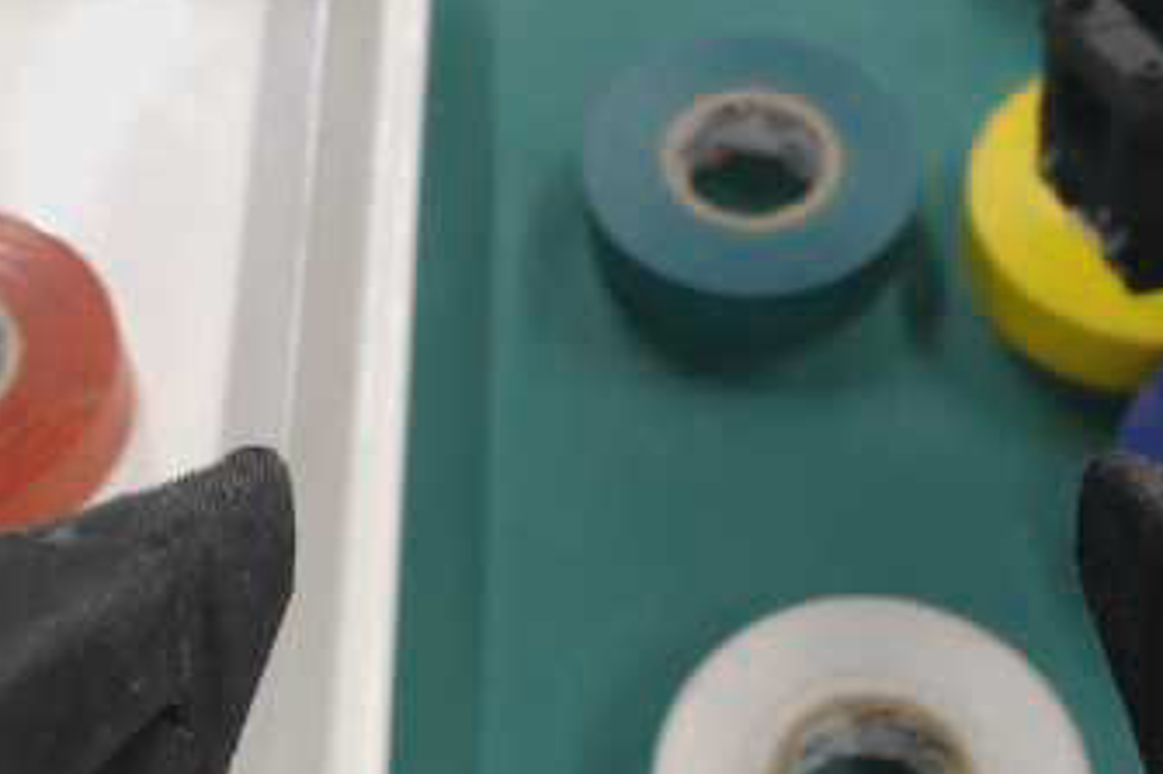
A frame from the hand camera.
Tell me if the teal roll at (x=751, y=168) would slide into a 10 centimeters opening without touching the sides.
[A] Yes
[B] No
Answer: A
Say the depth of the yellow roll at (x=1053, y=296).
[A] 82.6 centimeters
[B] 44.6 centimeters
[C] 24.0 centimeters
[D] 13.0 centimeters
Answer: B
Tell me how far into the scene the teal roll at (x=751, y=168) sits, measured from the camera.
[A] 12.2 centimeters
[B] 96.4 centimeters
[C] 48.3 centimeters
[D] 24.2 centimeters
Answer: C
